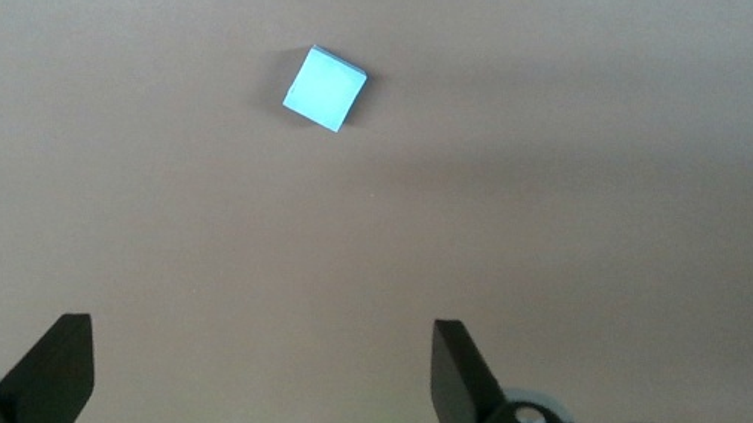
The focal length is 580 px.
[request] the blue block how wide
[reply] 5.7 cm
